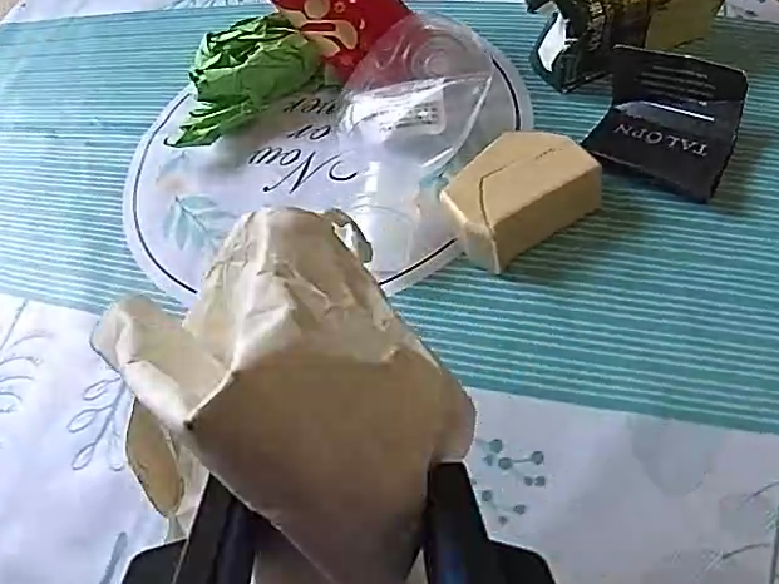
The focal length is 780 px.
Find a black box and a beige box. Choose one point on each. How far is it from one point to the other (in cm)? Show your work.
Black box: at (670, 122), depth ≈ 31.0 cm
Beige box: at (519, 197), depth ≈ 28.7 cm
Difference across the image ≈ 8.4 cm
Depth difference = 31.0 - 28.7 = 2.3 cm
Total distance = sqrt(difference across the image^2 + depth difference^2) = sqrt(8.4^2 + 2.3^2) = 8.7 cm
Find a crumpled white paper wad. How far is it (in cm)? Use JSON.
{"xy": [300, 391], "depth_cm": 10.9}
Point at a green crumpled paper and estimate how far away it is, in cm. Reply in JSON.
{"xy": [250, 78], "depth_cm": 37.6}
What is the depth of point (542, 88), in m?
0.358
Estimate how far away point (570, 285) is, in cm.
29.0
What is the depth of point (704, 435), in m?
0.239
